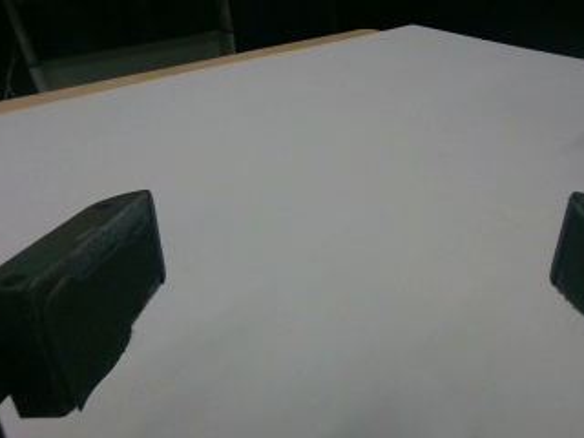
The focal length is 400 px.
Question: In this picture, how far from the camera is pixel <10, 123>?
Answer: Around 36 centimetres.

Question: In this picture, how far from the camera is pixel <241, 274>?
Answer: Around 19 centimetres.

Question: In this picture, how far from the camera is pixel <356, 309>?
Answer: Around 17 centimetres.

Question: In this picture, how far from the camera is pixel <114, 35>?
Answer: Around 168 centimetres.

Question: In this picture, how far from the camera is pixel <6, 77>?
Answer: Around 156 centimetres.

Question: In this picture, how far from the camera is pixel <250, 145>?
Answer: Around 31 centimetres.

